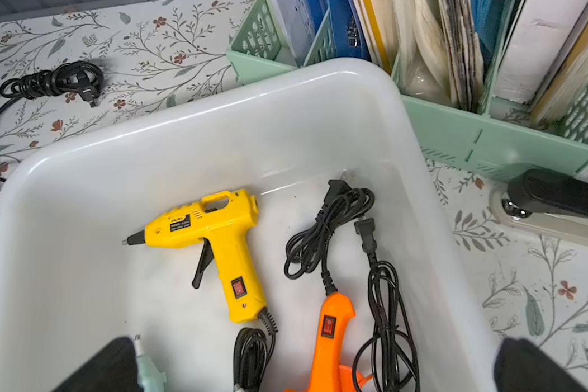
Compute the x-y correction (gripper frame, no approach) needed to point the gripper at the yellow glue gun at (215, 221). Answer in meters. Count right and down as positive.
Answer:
[-0.103, 0.128]
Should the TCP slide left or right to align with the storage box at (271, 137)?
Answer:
left
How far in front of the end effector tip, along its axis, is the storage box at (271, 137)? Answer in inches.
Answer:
9.3
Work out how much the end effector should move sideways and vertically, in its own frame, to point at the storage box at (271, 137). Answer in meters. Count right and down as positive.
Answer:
[-0.049, 0.056]
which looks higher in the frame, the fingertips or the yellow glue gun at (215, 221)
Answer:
the yellow glue gun at (215, 221)
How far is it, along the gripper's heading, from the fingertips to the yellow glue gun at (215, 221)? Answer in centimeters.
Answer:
21.9
